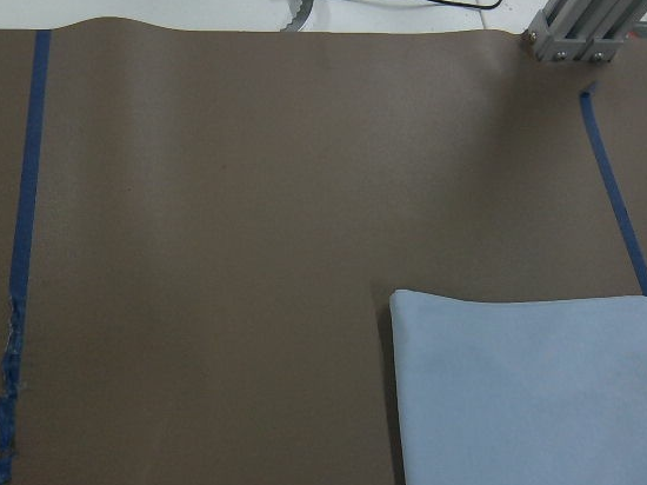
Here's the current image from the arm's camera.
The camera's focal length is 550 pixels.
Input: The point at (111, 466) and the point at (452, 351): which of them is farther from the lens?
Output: point at (452, 351)
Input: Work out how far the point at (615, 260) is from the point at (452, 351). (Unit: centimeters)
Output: 14.2
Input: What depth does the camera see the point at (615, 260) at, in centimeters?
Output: 37.8
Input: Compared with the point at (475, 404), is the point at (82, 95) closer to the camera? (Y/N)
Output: N.
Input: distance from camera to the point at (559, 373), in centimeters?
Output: 33.6
